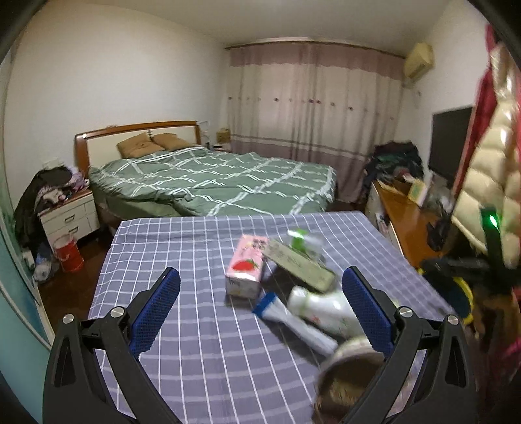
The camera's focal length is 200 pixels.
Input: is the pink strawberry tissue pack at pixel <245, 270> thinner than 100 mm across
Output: yes
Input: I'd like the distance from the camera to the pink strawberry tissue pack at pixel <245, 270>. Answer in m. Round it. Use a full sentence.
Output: The distance between the lens and the pink strawberry tissue pack at pixel <245, 270> is 0.28 m.
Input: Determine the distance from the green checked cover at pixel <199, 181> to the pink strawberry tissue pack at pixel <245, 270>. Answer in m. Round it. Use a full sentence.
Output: Between the green checked cover at pixel <199, 181> and the pink strawberry tissue pack at pixel <245, 270>, the distance is 1.18 m.
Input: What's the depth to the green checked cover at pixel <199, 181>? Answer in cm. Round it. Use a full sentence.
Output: From where the picture was taken, the green checked cover at pixel <199, 181> is about 135 cm away.
